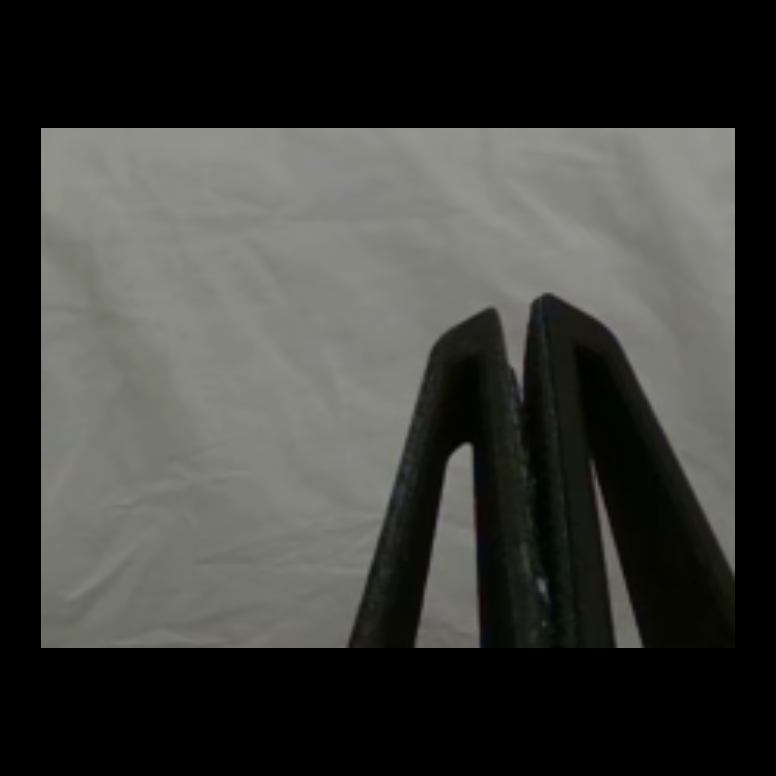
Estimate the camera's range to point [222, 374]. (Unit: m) Around 0.606 m.
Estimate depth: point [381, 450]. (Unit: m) The depth is 0.590 m.
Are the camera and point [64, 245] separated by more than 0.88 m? no
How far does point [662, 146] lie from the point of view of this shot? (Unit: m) I'd estimate 0.560 m.
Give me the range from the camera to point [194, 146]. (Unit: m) 0.615 m.
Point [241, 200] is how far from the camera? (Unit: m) I'd estimate 0.606 m.
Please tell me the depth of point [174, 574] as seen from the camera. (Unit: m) About 0.632 m.
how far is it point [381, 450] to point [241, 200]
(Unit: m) Around 0.153 m, point to point.
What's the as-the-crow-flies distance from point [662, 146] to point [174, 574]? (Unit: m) 0.347 m
